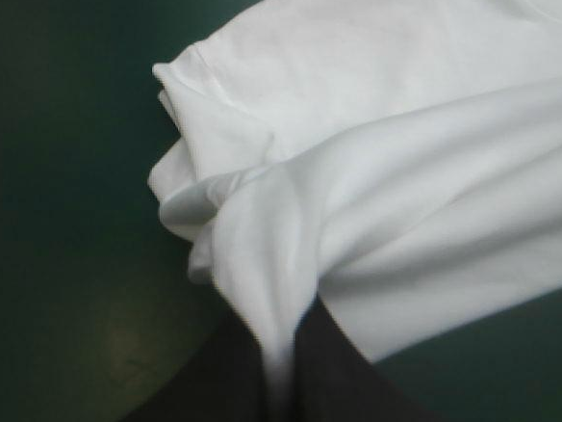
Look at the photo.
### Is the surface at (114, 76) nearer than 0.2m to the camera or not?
No.

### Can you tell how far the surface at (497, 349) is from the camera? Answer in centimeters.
26

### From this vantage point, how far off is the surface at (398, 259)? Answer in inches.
9

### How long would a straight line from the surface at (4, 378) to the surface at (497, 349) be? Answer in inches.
11

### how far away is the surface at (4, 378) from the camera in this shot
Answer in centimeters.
27

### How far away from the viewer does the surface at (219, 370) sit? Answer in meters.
0.08

